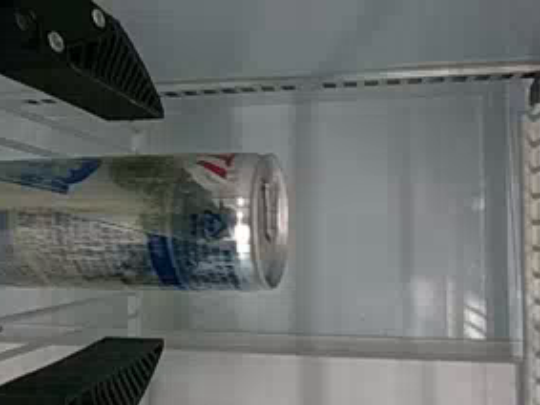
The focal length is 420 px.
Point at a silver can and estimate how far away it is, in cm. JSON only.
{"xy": [138, 222], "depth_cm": 14.0}
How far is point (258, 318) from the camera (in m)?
0.314
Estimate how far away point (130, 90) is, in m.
0.152
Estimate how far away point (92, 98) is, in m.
0.147
